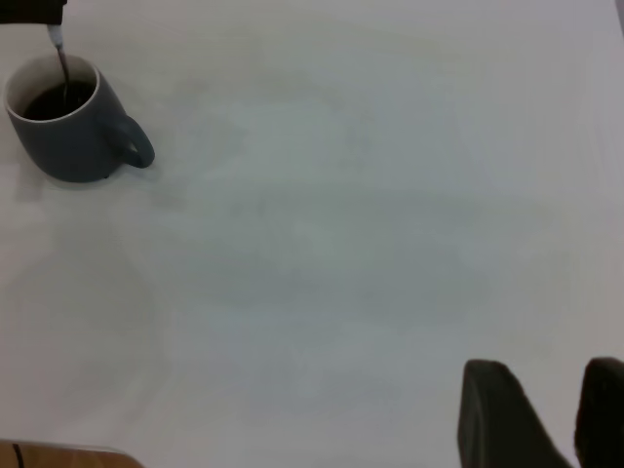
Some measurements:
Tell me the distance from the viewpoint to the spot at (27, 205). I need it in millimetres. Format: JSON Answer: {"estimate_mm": 564}
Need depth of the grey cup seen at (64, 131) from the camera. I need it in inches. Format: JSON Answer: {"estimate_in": 20.0}
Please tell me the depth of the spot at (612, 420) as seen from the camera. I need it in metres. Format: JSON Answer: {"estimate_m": 0.116}
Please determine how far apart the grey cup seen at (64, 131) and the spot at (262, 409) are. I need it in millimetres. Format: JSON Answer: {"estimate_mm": 286}
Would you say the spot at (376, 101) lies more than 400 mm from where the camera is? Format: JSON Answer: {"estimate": true}
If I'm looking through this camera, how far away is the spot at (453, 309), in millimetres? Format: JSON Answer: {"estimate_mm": 510}
